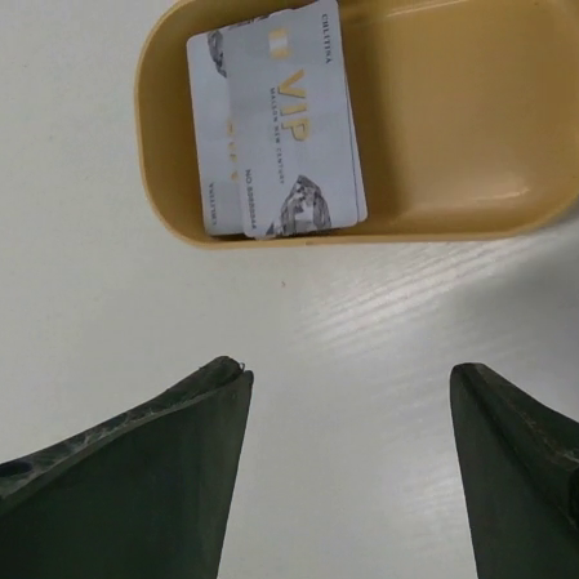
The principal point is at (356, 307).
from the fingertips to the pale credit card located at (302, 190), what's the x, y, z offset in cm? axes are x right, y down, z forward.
(-2.0, -6.6, 7.7)
